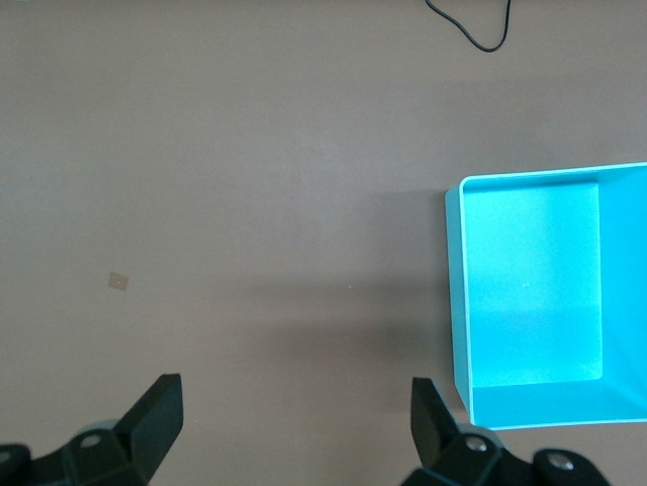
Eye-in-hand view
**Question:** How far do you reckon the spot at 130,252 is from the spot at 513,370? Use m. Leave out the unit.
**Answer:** 0.602

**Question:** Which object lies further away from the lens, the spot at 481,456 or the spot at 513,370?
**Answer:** spot at 513,370

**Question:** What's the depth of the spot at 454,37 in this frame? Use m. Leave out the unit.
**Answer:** 0.552

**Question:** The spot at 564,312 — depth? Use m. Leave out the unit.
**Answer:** 0.575

